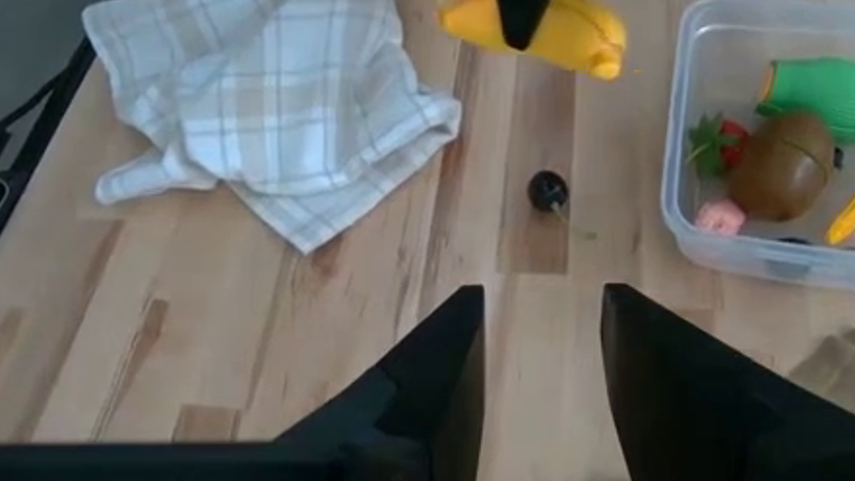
The brown kiwi is approximately 4.6 cm in width.
Measured from the camera, the dark berry near (545,191) is 38.9 cm away.
Between the yellow toy banana near (580,35) and the brown kiwi, the one more in the foreground is the yellow toy banana.
The estimate for the length of the brown kiwi is 6.6 cm.
